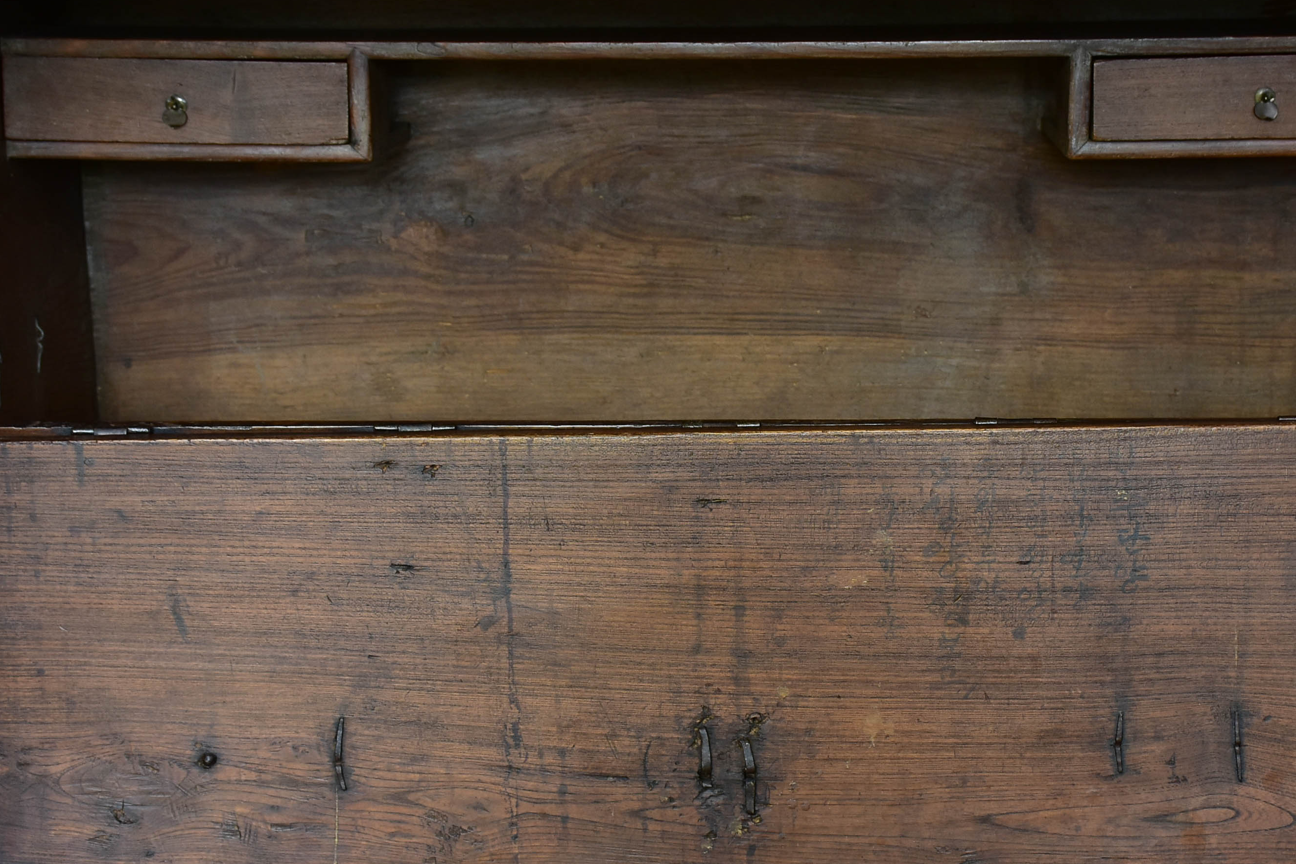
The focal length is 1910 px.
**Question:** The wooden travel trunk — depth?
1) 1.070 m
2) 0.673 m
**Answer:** 1) 1.070 m

